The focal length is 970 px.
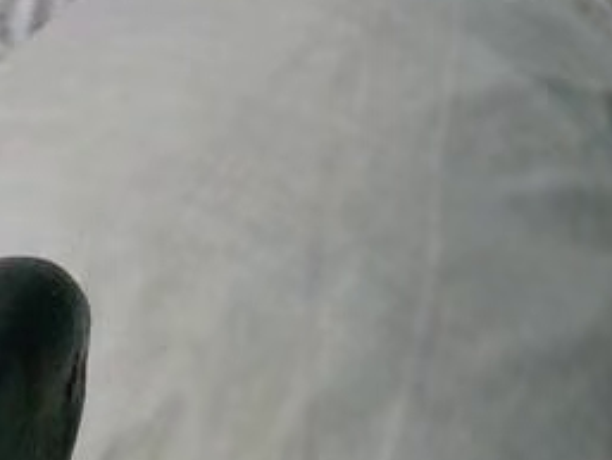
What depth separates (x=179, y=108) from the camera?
38.1 centimetres

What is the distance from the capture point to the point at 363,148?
37.6cm

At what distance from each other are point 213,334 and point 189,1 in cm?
19.6

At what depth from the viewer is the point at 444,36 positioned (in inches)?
17.27

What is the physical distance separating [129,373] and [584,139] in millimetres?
234

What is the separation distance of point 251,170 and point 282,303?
0.060m

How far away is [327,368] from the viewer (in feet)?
1.022

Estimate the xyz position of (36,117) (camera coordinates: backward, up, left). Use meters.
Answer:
(-0.385, 0.044, 0.106)

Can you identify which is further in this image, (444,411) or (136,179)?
(136,179)

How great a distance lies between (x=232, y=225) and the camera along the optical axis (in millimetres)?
339

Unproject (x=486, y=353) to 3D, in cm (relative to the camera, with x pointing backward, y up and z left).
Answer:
(-33.5, -4.3, -6.3)

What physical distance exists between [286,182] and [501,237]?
8.5cm

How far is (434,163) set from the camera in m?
0.381

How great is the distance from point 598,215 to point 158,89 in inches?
7.44

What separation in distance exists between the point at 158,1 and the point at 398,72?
0.398 ft

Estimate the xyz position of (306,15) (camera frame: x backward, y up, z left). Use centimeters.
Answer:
(-43.5, 9.5, 0.0)

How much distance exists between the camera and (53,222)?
1.100 feet

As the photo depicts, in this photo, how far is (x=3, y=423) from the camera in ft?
0.255

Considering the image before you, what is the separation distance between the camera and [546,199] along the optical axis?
0.392m
